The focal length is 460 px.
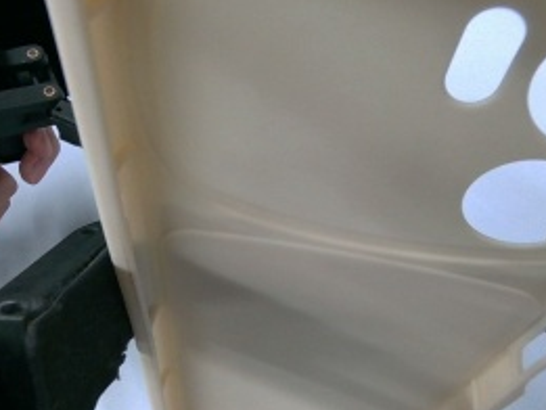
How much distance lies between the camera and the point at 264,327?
95 millimetres

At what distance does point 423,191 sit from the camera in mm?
68

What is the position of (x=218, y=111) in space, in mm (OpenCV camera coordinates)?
(-8, -13, 64)

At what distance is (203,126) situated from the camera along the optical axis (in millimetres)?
66

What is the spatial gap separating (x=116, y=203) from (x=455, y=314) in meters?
0.063

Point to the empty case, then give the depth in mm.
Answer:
(354, 210), 72 mm

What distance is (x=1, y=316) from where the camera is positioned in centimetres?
5.9

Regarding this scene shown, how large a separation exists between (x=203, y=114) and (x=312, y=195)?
0.021 meters

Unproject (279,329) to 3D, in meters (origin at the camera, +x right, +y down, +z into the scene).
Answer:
(0.001, 0.026, 0.096)

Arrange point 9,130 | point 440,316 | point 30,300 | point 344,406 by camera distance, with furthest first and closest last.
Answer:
point 9,130 → point 344,406 → point 440,316 → point 30,300

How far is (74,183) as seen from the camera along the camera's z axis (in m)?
0.339

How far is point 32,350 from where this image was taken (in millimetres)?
60

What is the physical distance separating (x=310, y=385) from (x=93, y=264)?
6.7cm

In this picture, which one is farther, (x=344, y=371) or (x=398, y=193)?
(x=344, y=371)

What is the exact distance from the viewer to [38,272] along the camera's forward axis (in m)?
0.070

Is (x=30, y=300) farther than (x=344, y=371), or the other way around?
(x=344, y=371)

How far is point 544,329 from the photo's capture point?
3.17 inches

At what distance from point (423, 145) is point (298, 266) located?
0.105 feet
